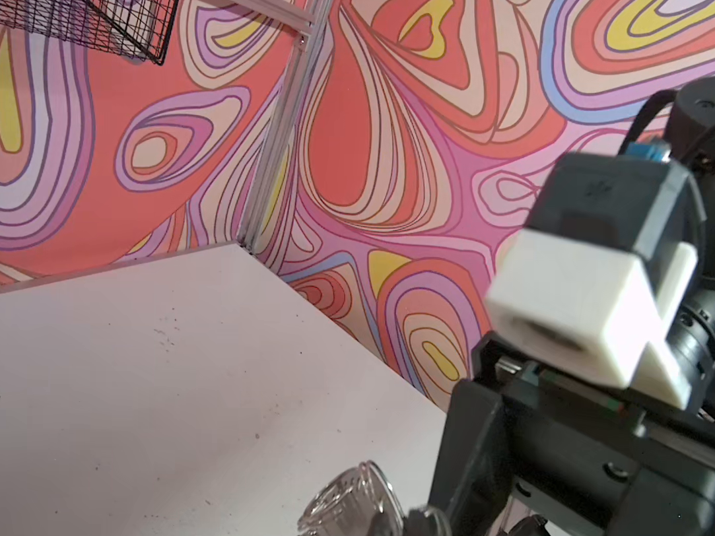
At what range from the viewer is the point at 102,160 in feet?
2.367

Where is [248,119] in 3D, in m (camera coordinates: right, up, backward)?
(-0.210, 0.271, -0.908)

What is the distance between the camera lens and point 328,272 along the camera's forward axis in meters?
0.974

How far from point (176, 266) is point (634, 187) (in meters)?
0.858

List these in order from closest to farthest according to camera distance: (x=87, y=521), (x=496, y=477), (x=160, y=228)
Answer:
1. (x=496, y=477)
2. (x=87, y=521)
3. (x=160, y=228)

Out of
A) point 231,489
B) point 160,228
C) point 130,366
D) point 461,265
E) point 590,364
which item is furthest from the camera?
point 160,228

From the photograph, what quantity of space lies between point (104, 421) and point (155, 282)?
29.2cm

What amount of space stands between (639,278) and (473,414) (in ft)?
0.283

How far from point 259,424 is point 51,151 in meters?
0.459

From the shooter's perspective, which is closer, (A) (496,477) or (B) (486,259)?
(A) (496,477)

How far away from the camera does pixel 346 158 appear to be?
2.954 feet

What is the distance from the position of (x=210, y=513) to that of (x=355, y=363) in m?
0.372

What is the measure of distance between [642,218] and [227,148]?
89.3cm

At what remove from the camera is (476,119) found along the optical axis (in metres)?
0.747

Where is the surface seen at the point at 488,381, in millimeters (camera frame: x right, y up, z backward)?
(57, -45, -184)

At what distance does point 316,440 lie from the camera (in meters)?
0.645

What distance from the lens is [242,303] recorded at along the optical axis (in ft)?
2.773

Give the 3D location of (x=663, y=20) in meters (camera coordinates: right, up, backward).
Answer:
(0.420, 0.316, -0.590)

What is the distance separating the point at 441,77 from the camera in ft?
2.526

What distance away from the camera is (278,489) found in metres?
0.560

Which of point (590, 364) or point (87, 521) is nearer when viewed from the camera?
point (590, 364)

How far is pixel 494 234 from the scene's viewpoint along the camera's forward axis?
0.762m

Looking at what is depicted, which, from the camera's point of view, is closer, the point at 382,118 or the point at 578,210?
the point at 578,210
